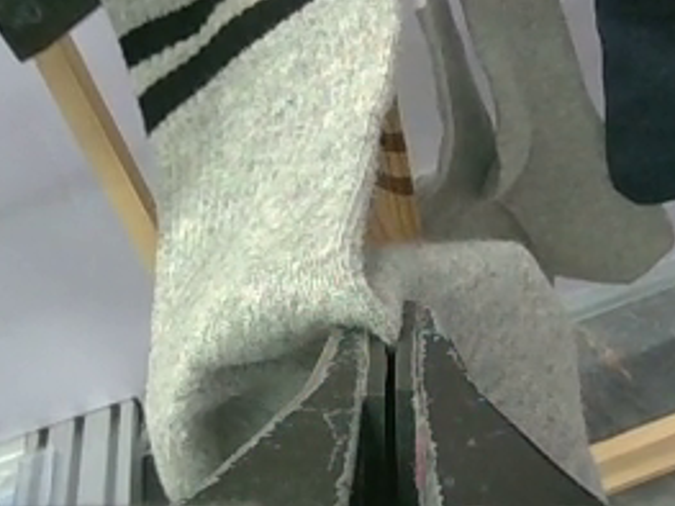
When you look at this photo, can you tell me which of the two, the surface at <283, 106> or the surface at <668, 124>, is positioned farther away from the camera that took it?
The surface at <668, 124> is the more distant one.

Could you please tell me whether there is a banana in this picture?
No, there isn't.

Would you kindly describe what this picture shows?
A gripper's dark, worn fingers are up against a pale knitted sock, with more socks hanging nearby and some wooden bars in view.

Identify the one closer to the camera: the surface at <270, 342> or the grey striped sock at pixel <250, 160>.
The surface at <270, 342> is the nearer one.

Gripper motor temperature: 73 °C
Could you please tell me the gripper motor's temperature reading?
The gripper motor temperature reads 73 °C.

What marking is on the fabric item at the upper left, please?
Two dark stripes

